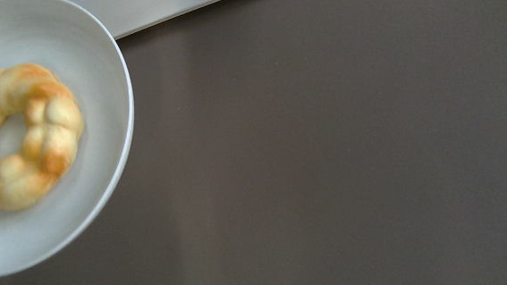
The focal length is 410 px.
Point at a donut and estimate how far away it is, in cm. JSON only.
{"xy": [12, 182], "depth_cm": 25.5}
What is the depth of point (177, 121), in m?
0.409
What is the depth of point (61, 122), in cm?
25.8
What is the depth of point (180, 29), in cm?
41.5
